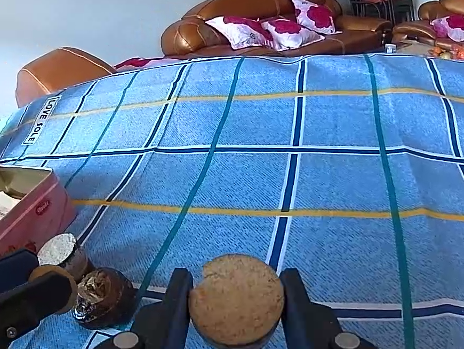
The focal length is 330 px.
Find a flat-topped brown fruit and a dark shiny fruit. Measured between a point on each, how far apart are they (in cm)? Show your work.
Flat-topped brown fruit: pixel (237, 309), depth ≈ 10.2 cm
Dark shiny fruit: pixel (102, 298), depth ≈ 17.1 cm
Difference across the image ≈ 8.0 cm
Depth difference = 17.1 − 10.2 = 6.9 cm
Distance = √(difference across the image² + depth difference²) = √(8.0² + 6.9²) = 10.6 cm
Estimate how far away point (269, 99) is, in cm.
34.0
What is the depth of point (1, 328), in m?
0.094
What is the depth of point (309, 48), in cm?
227.5
